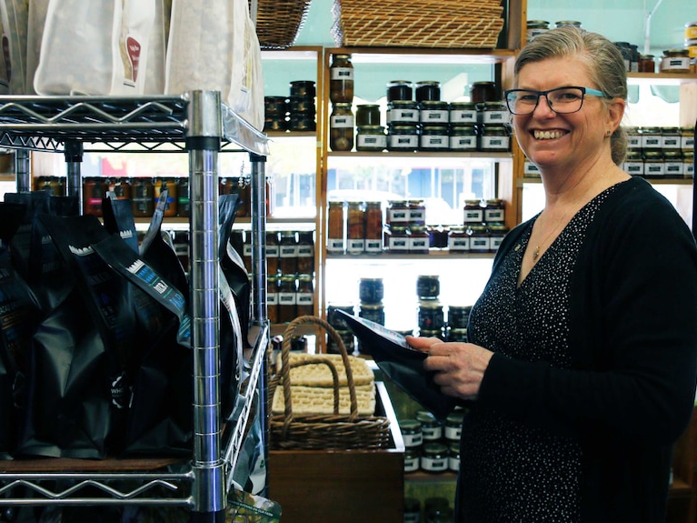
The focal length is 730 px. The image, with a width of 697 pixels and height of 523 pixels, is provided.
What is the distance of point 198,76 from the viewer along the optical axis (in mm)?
953

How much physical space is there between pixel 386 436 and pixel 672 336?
113 centimetres

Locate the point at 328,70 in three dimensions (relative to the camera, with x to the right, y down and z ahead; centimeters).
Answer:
(-9, -90, 346)

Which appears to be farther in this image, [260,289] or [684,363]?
[260,289]

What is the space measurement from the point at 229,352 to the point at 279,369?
116 cm

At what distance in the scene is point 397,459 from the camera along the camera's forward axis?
2.08m

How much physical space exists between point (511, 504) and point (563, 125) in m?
0.68

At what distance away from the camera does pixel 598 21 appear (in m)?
4.29

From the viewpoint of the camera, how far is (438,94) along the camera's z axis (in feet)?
11.7

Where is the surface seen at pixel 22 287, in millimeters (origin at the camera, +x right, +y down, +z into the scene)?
(-457, 37, 1023)

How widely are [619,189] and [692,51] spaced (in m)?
2.93

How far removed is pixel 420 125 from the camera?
11.4ft

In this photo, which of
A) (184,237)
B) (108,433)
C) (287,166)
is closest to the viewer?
(108,433)

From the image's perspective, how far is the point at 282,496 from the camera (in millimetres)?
2099

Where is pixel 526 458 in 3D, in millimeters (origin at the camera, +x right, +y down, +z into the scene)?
(312, 345, 1291)

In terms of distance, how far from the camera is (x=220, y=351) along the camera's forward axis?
1.03 metres

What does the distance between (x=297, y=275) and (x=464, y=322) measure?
2.66 ft

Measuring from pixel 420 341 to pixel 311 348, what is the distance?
85.0 inches

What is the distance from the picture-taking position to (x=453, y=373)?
1305 mm

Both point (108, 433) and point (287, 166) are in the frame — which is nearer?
point (108, 433)

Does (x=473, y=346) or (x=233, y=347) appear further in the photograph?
(x=473, y=346)

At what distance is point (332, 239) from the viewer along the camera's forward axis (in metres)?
3.47

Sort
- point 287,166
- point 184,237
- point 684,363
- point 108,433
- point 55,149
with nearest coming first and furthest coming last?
point 108,433 < point 684,363 < point 55,149 < point 184,237 < point 287,166
